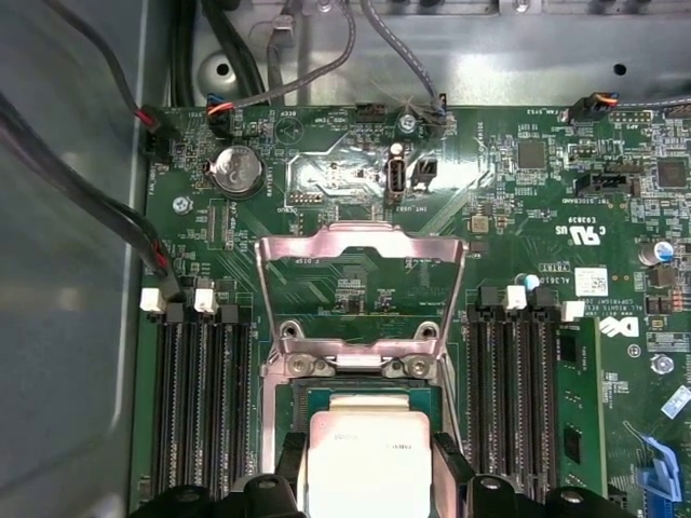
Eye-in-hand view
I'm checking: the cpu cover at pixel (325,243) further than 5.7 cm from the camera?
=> Yes
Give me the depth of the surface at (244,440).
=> 16.6 cm
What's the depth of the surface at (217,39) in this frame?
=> 20.2 cm
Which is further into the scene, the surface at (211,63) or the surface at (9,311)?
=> The surface at (211,63)
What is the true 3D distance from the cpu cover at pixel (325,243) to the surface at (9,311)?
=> 8.6 cm
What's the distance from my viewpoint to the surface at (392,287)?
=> 17.3 cm
